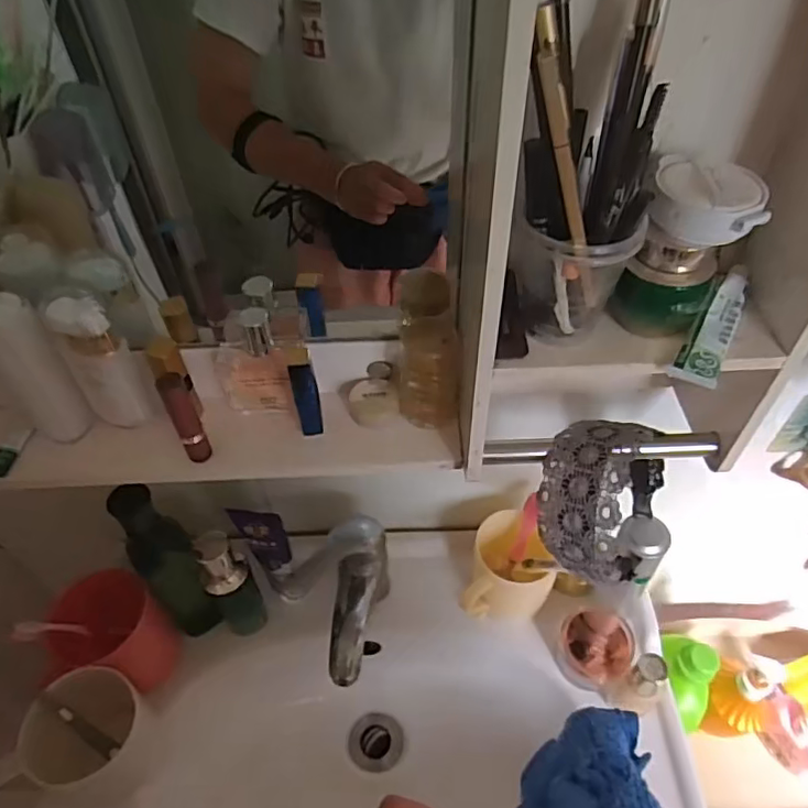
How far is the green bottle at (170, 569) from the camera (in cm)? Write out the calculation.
Edge pixels: (115, 487), (215, 627)
Physical size ≈ 16.2 cm
Size in pixels = sqrt((215 - 115)^2 + (627 - 487)^2) = 172 px
Focal length ≈ 620 px
Distance from the camera = focal length * physical size / size in pixels = 620 * 16.2 / 172 = 58.4 cm
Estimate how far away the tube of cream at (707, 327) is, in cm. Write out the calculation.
Edge pixels: (734, 266), (691, 383)
Physical size ≈ 7.8 cm
Size in pixels = sqrt((734 - 691)^2 + (383 - 266)^2) = 125 px
Distance from the camera = focal length * physical size / size in pixels = 620 * 7.8 / 125 = 38.7 cm
